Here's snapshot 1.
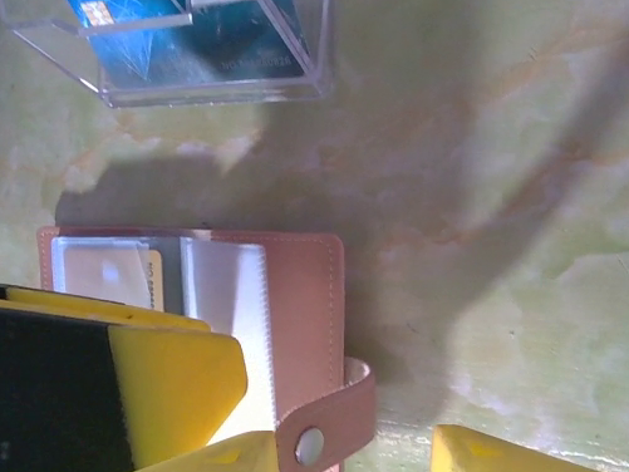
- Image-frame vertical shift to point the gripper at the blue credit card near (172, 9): up
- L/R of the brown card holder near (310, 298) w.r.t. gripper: left
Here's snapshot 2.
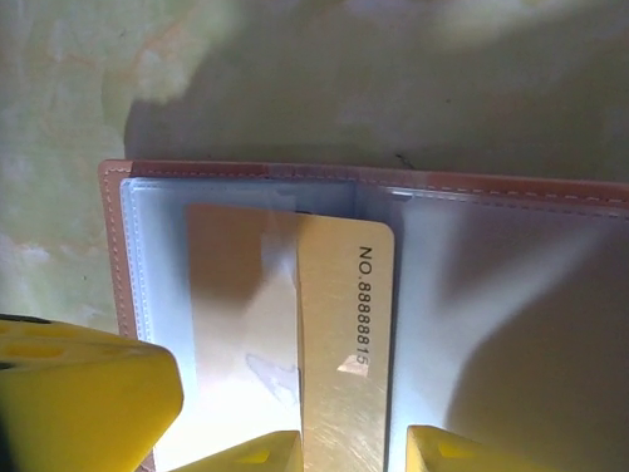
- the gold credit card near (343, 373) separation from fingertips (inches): 0.7
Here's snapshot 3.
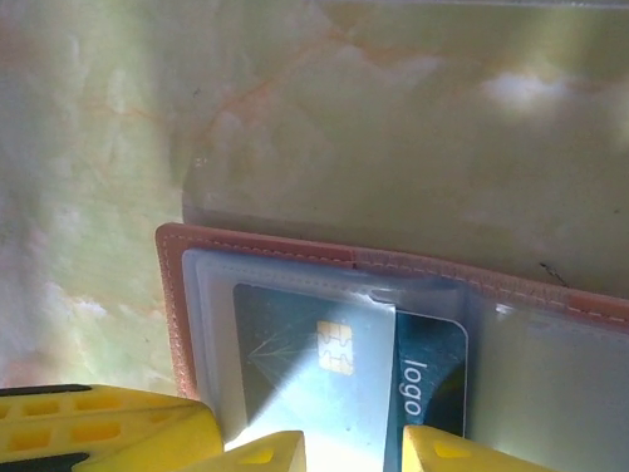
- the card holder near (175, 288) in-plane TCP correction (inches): left: 1.9 and up: 0.3
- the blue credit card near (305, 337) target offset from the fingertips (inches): left: 0.4, up: 0.6 and forward: 0.7
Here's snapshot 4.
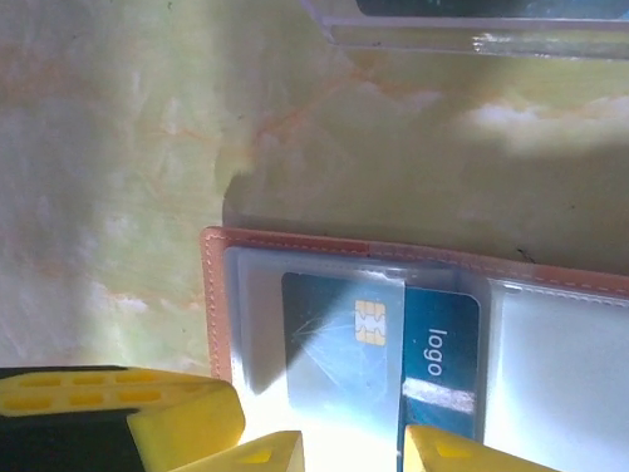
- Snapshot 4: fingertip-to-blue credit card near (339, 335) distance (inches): 1.4
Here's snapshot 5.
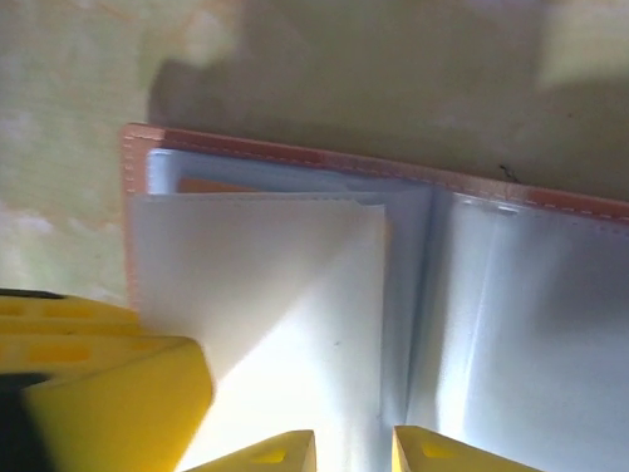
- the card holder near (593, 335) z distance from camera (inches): 3.4
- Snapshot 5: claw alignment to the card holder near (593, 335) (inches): right: 1.6 and up: 1.0
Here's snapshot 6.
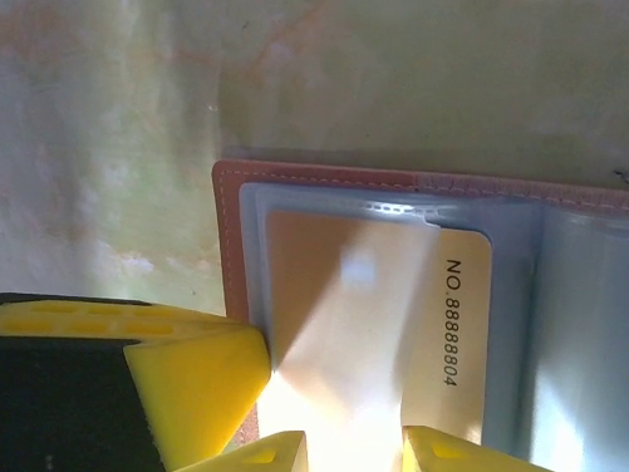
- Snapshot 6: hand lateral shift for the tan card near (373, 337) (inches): right: 0.2
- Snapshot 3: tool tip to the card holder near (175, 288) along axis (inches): 2.0
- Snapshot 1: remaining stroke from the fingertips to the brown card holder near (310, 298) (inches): 3.3
